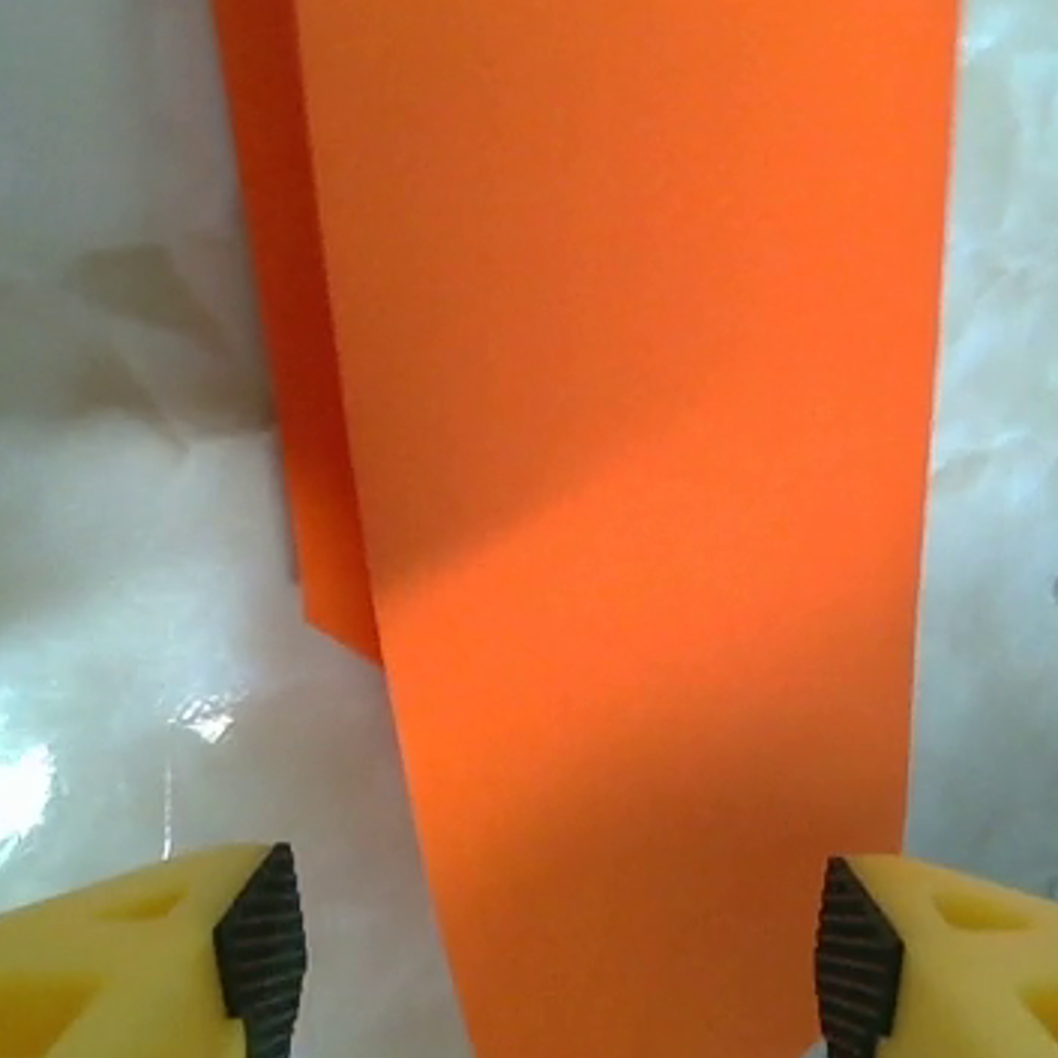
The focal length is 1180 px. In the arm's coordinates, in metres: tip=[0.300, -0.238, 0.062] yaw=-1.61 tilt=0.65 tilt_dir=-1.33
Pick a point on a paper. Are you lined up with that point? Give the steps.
Paper: at (633, 349)
Where the gripper would land if lowered straight down: (300, 682)
Offset right in the image ≈ 0.038 m
Offset up in the image ≈ 0.036 m
Image right, in the arm's axes = (cos(yaw), sin(yaw)) = (cos(-1.61), sin(-1.61)) = (-0.039, -0.999)
Image up, in the arm's axes = (-sin(yaw), cos(yaw)) = (0.999, -0.039)
Move = offset right × image right + offset up × image up = 0.038 × (-0.039, -0.999) + 0.036 × (0.999, -0.039) = (0.034, -0.039) m
Goal = tip + move = (0.300, -0.238) + (0.034, -0.039) = (0.334, -0.277) m
Length of the move = √(0.034² + (-0.039)²) = 0.052 m
Lined up (within 0.02 m)? 0.052 ≥ 0.02, so no
